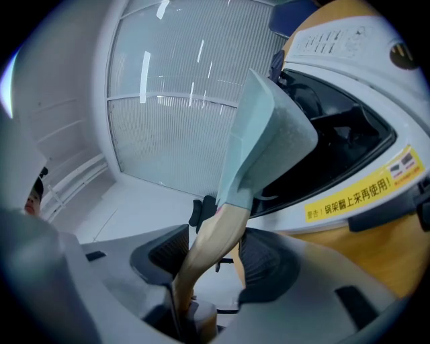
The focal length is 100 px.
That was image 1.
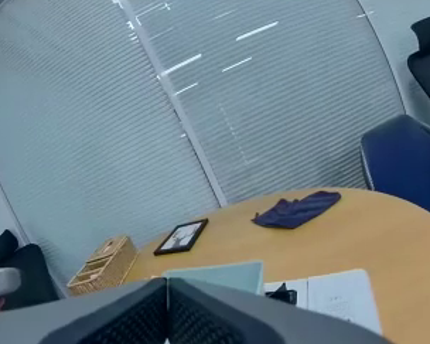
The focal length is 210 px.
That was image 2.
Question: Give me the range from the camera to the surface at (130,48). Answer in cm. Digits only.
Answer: 75.8

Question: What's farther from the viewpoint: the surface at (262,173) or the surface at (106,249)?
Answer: surface at (262,173)

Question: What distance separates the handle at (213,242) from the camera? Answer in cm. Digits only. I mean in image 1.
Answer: 8.0

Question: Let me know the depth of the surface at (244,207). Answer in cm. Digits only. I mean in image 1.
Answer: 8.9

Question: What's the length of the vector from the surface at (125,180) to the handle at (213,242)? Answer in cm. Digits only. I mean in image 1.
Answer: 178.4

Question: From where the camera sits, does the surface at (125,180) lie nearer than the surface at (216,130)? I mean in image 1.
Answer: no

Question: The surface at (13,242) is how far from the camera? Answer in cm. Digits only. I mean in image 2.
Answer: 78.5

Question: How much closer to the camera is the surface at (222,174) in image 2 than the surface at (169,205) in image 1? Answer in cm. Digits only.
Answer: 29.1

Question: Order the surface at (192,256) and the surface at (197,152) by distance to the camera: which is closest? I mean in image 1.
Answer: surface at (192,256)

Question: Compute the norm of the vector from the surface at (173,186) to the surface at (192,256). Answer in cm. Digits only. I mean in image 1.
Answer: 127.2

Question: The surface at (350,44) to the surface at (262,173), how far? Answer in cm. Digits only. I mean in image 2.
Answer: 71.2

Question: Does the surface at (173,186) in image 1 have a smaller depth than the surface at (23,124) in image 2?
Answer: no

